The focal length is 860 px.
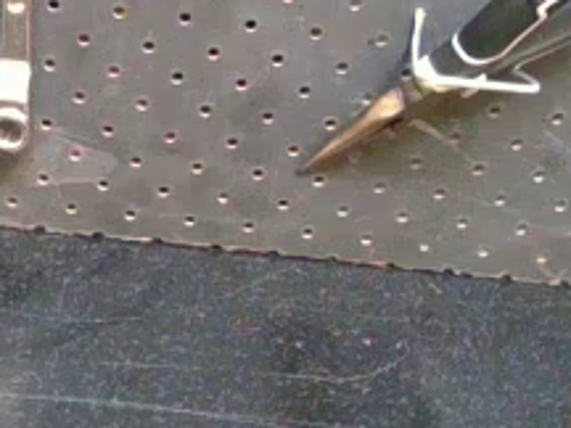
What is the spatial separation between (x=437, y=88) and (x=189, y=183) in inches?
4.40

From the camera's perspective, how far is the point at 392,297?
1.261ft

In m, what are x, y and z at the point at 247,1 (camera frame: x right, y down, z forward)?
(-0.015, -0.083, 0.330)

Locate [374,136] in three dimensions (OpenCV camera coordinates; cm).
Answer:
(3.5, -3.3, 36.8)

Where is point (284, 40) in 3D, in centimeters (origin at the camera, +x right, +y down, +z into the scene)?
(-0.1, -6.9, 34.0)

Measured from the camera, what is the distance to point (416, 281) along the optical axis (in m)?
0.398

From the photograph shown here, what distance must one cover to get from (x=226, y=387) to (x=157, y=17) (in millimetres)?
143

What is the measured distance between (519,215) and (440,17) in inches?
3.94

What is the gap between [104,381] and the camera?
313 mm

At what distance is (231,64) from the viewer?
34.3 cm

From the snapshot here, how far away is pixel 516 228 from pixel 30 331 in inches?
8.37

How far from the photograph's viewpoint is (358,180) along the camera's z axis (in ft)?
1.239

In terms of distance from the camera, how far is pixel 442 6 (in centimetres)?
34.1

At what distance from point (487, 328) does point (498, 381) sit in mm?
28

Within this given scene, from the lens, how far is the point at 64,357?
1.043 ft

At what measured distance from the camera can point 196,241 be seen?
386 millimetres

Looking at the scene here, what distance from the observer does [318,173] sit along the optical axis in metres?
0.373
